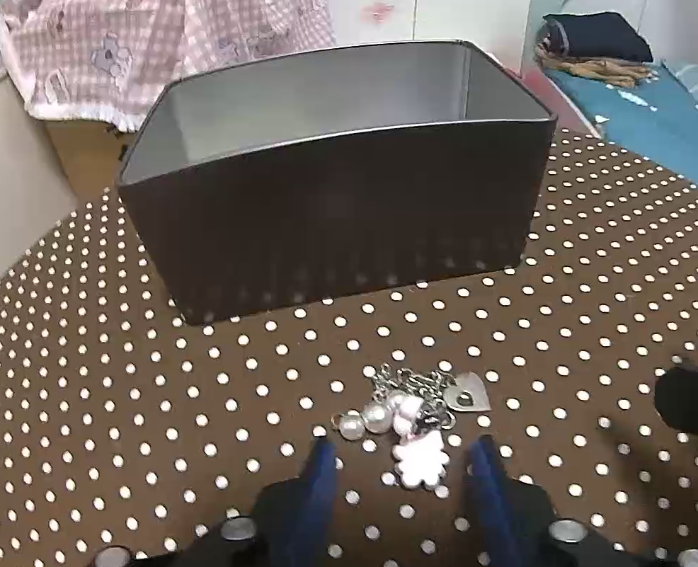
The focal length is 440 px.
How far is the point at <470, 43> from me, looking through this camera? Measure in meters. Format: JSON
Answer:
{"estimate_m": 0.183}
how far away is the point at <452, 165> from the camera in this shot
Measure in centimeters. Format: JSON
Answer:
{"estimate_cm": 13.3}
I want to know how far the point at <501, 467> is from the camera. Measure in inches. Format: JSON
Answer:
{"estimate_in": 3.6}
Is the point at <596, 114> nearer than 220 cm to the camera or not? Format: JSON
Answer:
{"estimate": true}
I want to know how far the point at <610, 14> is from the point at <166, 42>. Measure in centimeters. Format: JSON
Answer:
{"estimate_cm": 126.6}
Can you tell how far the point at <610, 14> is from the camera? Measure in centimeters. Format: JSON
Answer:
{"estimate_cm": 102.0}
